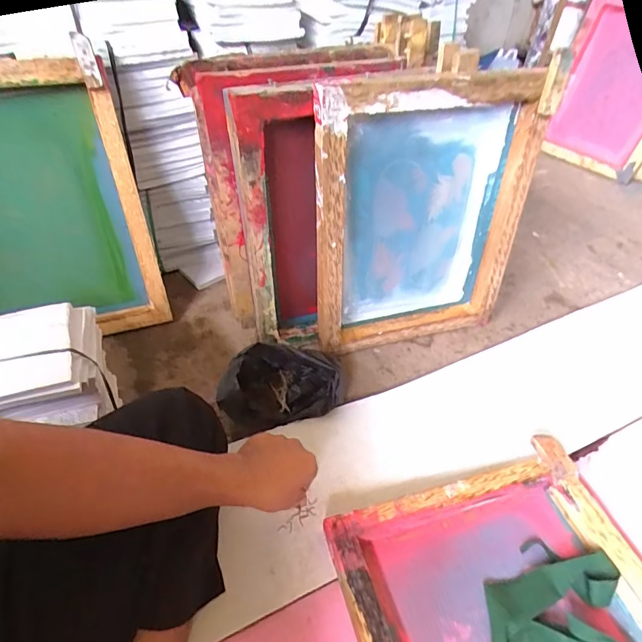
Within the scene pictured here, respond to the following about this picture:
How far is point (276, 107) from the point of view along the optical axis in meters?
0.56

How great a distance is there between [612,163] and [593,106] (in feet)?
0.60

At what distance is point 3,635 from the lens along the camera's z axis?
41.8 centimetres

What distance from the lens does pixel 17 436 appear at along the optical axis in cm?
35.5

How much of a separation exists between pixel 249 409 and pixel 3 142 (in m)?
0.56

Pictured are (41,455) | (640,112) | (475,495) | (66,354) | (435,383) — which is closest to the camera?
(41,455)

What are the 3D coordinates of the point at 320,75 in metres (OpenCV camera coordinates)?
(-0.001, -0.344, 0.609)

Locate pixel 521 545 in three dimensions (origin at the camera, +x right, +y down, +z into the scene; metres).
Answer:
(0.272, 0.305, 0.589)

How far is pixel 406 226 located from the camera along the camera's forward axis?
0.74 m

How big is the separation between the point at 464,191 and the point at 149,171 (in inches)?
22.35

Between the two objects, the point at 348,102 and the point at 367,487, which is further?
the point at 367,487

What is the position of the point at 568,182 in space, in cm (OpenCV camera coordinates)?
(74.8, -41.9, 131.3)

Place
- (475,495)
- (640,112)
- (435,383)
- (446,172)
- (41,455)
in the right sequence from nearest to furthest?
(41,455), (475,495), (446,172), (435,383), (640,112)

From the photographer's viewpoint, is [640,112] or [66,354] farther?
[640,112]

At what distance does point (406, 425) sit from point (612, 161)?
1111 millimetres

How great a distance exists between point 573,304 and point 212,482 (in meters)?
0.85

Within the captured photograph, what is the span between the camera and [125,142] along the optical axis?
76.9 centimetres

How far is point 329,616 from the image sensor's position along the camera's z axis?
536 mm

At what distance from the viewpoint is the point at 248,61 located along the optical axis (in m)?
0.62

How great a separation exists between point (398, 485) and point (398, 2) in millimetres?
798

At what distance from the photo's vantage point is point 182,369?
812 millimetres

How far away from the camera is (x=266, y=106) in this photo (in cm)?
55.6

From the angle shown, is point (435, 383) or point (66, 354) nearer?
point (66, 354)
